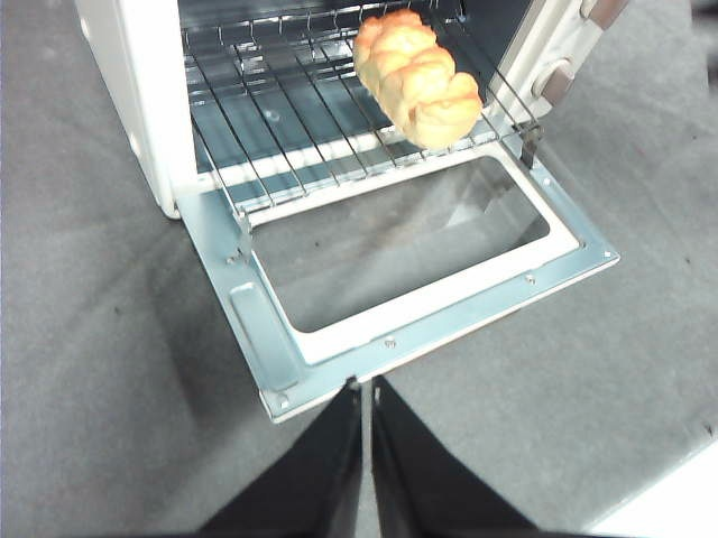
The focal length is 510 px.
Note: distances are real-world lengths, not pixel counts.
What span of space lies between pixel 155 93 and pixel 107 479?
21.3cm

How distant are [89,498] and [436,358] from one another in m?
0.23

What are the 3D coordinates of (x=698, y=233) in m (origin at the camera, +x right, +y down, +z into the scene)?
(0.324, -0.035, 0.501)

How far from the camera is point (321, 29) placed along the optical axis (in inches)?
17.50

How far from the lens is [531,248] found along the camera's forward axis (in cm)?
39.2

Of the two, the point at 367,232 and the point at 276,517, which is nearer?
the point at 276,517

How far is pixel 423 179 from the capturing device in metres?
0.46

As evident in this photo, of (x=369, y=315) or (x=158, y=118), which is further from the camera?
(x=369, y=315)

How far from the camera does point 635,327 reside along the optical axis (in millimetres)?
424

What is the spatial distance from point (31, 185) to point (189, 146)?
0.15 m

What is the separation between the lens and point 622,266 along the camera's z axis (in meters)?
0.46

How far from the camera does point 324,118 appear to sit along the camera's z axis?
1.421 ft

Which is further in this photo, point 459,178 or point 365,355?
point 459,178

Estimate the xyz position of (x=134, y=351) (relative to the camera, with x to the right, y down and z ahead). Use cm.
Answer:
(-14.9, 5.2, 32.7)

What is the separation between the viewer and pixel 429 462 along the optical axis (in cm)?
8.0

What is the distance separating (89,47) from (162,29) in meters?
0.28

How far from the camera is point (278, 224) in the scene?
40.1 centimetres

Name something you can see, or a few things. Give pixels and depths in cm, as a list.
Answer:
- bread (417, 76): 34.1 cm
